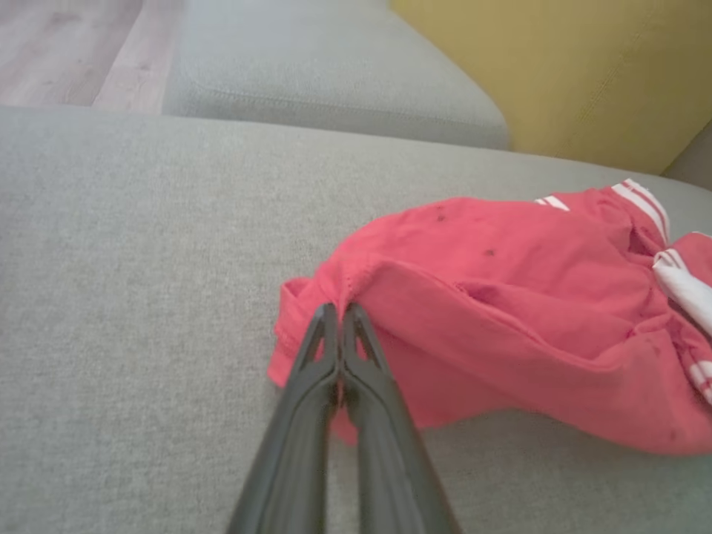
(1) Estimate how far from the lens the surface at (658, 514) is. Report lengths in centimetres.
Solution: The camera is 16.9 cm from the surface at (658, 514).
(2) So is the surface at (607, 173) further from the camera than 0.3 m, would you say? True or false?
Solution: true
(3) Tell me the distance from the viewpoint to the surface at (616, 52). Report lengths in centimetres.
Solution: Depth: 54.1 cm.
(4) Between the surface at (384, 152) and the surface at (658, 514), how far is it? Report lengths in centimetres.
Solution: Around 32.0 cm, point to point.
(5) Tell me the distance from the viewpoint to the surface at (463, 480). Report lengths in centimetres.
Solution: 15.6 cm, roughly.
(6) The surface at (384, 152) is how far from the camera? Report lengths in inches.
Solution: Roughly 14.0 in.
